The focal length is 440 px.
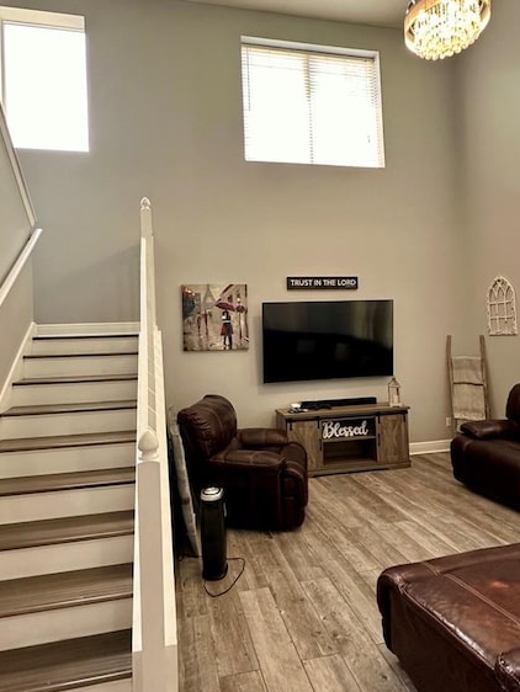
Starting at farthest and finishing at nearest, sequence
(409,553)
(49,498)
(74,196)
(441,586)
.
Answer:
(74,196) > (409,553) > (49,498) > (441,586)

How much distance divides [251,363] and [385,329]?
1.63 metres

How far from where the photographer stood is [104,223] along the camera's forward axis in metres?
4.44

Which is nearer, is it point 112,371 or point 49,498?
point 49,498

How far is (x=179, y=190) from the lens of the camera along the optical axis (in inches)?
182

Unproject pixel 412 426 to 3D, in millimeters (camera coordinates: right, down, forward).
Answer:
(1808, 945, 5313)

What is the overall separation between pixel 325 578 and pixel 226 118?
4.50 meters

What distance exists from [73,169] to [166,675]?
4344 millimetres

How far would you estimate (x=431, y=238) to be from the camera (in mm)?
5385

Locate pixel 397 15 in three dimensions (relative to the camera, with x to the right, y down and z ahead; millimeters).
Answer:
(1588, -3847, 4947)

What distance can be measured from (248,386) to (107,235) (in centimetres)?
217

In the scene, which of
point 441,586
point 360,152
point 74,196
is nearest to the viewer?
point 441,586

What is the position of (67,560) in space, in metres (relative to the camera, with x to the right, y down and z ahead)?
(-0.92, 1.02, 2.10)

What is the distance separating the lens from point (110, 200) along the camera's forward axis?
445 cm

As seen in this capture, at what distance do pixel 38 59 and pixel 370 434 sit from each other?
5.26 meters

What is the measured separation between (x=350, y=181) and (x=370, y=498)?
349 cm

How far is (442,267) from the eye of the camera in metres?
5.41

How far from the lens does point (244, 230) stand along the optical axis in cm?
480

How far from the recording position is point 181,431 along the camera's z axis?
135 inches

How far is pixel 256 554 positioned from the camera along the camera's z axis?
301cm

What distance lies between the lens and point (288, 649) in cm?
210

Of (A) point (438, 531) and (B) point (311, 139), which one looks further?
(B) point (311, 139)
